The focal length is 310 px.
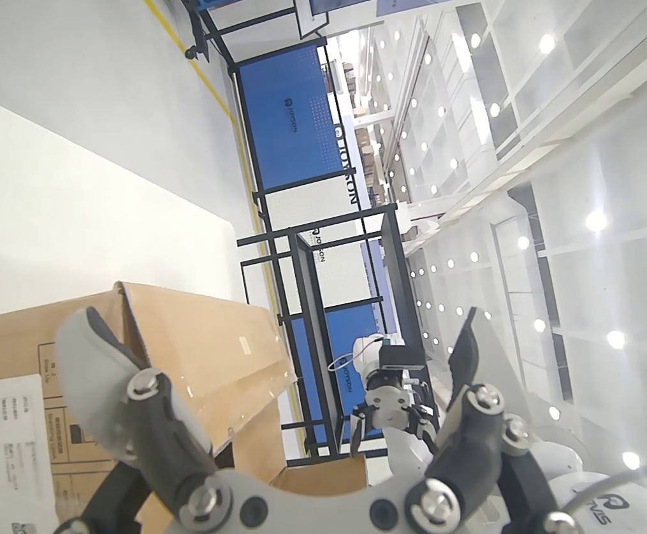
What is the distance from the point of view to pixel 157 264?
1.575 feet

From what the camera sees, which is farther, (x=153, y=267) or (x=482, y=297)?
(x=482, y=297)

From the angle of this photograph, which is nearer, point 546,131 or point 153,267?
point 153,267

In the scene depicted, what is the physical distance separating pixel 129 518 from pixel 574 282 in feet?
17.67

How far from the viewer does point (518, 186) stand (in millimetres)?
4934

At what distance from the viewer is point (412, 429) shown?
43.9cm

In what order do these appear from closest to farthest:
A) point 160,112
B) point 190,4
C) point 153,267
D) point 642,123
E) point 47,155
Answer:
point 47,155, point 153,267, point 160,112, point 190,4, point 642,123

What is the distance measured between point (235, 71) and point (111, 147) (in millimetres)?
2870

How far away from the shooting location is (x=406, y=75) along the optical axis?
16.927ft

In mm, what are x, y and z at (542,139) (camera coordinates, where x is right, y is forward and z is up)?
(2820, 3999, 1652)

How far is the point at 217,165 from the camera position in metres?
2.59

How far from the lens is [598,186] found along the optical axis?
3.83m

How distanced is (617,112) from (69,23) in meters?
5.34

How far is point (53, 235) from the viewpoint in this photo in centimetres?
30.8

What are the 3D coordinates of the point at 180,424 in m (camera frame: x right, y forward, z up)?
(-0.038, 0.075, -0.041)

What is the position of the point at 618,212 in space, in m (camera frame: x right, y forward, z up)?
(3.577, 3.611, 0.676)

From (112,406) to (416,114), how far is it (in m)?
6.58

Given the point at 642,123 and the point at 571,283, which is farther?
the point at 571,283

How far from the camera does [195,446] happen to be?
7.2cm

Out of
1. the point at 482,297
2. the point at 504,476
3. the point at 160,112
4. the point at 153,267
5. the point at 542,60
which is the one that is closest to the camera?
the point at 504,476

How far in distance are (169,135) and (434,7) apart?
3.32 m

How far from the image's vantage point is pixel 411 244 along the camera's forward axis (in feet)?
21.11

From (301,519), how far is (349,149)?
3.88 metres
